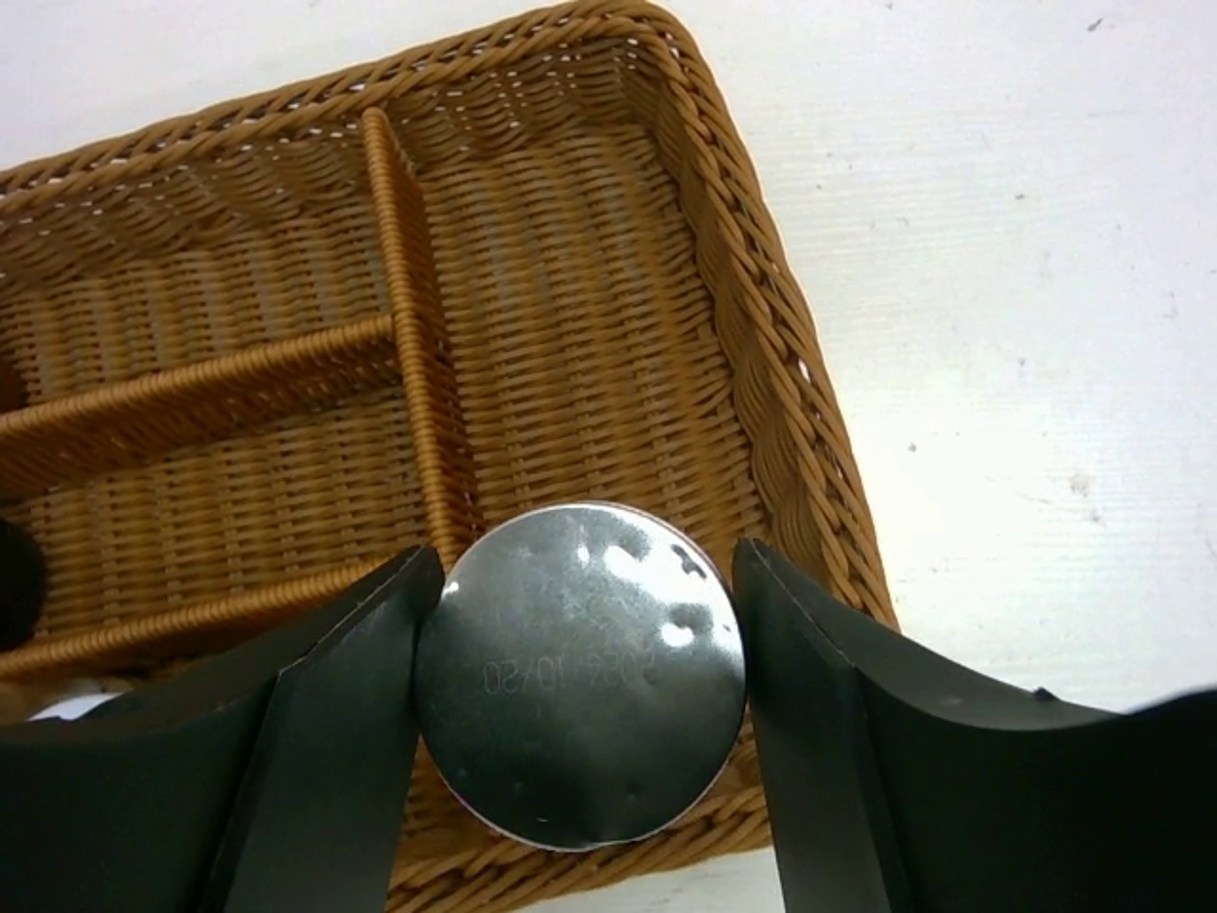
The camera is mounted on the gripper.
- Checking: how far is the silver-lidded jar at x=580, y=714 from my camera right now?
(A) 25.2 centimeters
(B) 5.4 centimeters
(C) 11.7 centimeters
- (C) 11.7 centimeters
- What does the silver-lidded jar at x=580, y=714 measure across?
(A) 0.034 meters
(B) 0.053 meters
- (B) 0.053 meters
